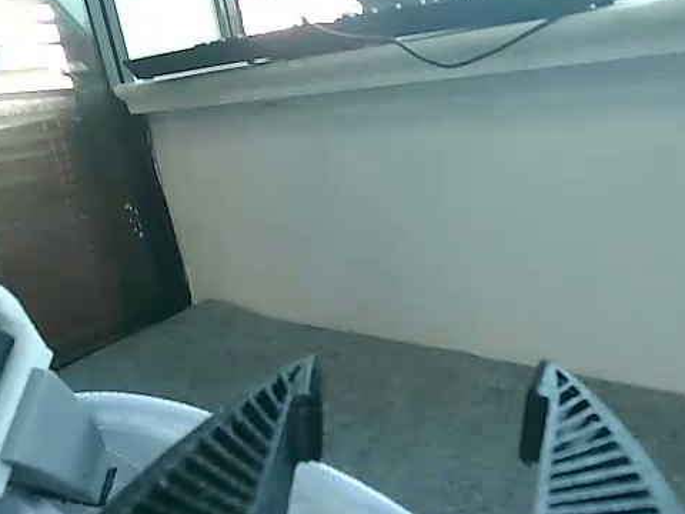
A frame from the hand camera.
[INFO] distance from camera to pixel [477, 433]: 18 inches
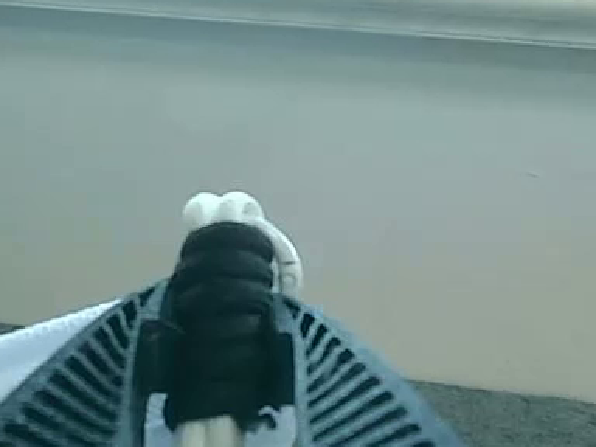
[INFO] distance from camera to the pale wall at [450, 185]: 18 inches
